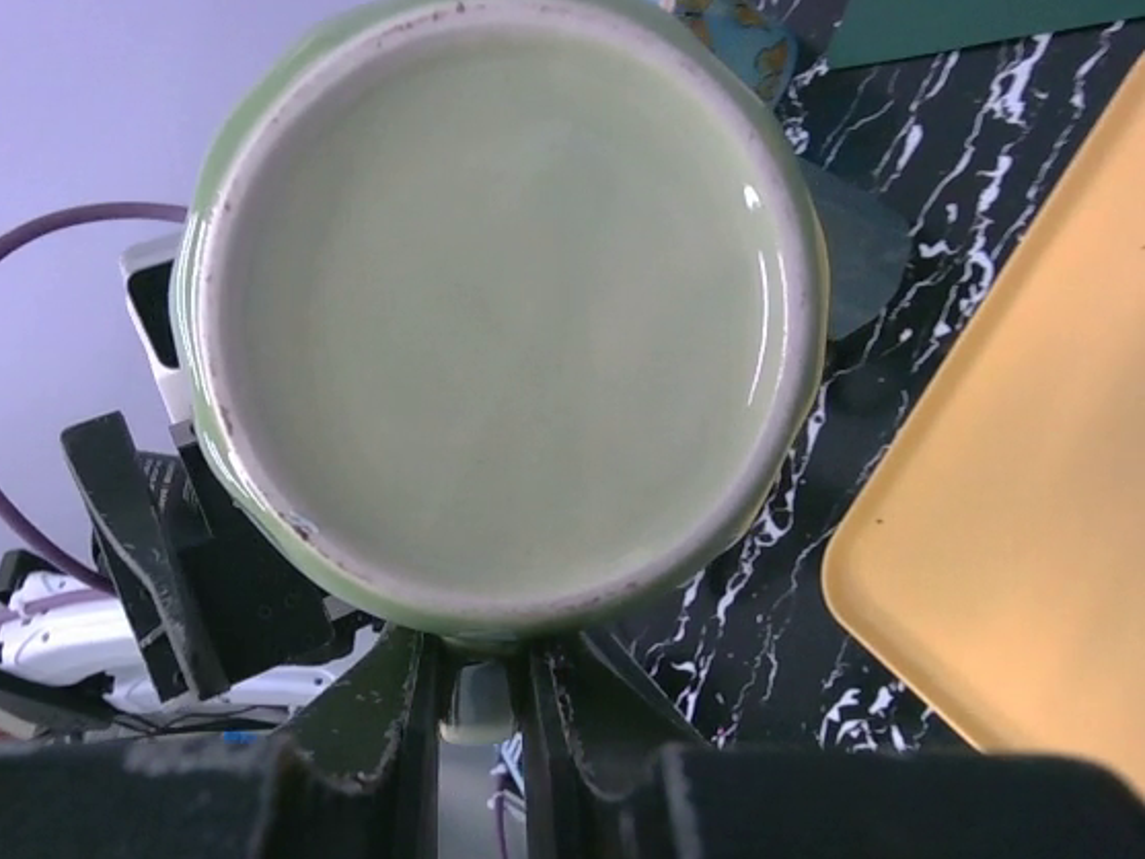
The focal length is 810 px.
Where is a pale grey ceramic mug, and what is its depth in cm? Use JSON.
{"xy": [502, 280], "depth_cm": 9.1}
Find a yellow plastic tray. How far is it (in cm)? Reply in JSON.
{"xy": [987, 557], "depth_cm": 35.3}
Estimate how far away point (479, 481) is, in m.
0.095
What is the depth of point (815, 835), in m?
0.032
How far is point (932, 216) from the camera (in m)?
0.431
